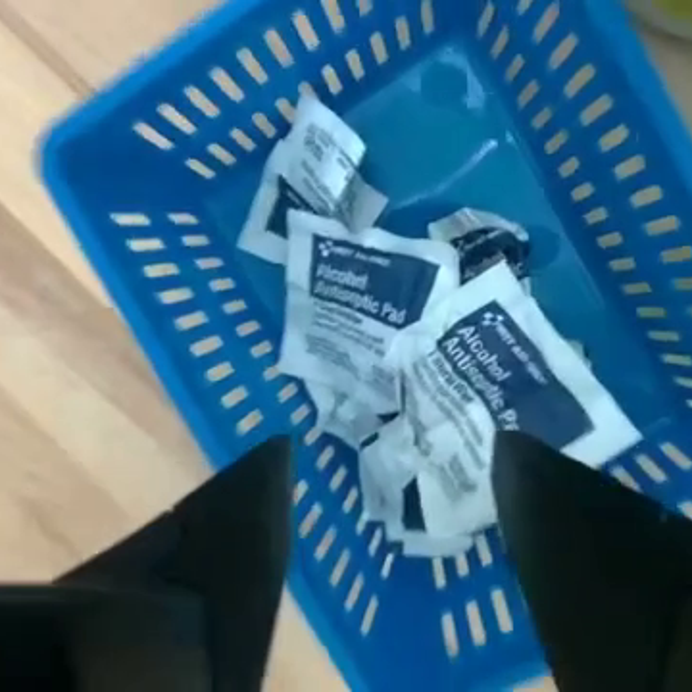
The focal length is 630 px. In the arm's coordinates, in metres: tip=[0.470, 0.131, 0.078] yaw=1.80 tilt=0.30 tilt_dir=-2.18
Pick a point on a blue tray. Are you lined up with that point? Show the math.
Blue tray: pixel (154, 143)
Where the gripper would land: (413, 396)
Error right in the image ≈ -0.059 m
Error up in the image ≈ 0.060 m
Image right, in the arm's axes = (cos(yaw), sin(yaw)) = (cos(1.80), sin(1.80)) = (-0.227, 0.974)
Image up, in the arm's axes = (-sin(yaw), cos(yaw)) = (-0.974, -0.227)
Move = error right × image right + error up × image up = -0.059 × (-0.227, 0.974) + 0.060 × (-0.974, -0.227) = (-0.045, -0.071) m
Goal = tip + move = (0.470, 0.131) + (-0.045, -0.071) = (0.425, 0.060) m
Length of the move = √((-0.045)² + (-0.071)²) = 0.084 m
Lined up (within 0.02 m)? 0.084 ≥ 0.02, so no
